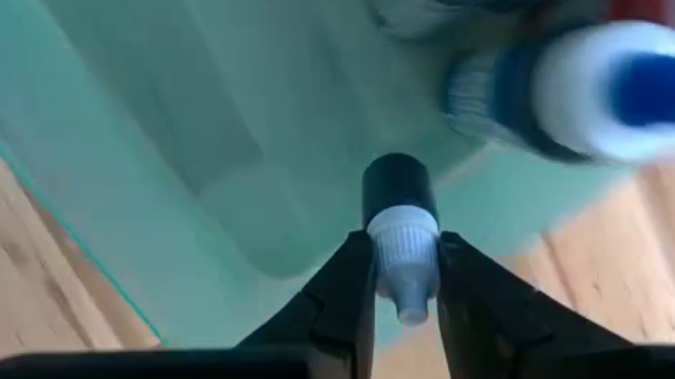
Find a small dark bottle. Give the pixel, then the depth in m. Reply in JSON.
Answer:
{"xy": [401, 230], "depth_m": 0.100}

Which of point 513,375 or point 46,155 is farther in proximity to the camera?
point 46,155

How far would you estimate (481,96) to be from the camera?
130 mm

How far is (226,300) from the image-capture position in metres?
0.194

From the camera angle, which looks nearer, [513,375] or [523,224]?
[513,375]

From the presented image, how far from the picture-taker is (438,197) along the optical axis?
0.188 metres

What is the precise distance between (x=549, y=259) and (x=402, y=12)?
0.123 metres

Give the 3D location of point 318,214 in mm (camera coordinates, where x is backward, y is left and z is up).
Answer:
(-188, 7, -10)

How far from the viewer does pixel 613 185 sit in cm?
18.9

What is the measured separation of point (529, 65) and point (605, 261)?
13.3cm

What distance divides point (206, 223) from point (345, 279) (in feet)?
0.394

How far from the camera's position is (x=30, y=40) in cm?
17.3

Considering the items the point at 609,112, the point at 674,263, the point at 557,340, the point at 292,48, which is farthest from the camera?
the point at 674,263

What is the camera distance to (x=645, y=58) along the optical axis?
3.12 inches

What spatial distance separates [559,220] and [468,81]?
85mm

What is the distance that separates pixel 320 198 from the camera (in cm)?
18.7

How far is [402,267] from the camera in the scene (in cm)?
9.5

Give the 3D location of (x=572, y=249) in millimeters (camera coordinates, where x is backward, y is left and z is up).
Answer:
(-194, -100, -25)
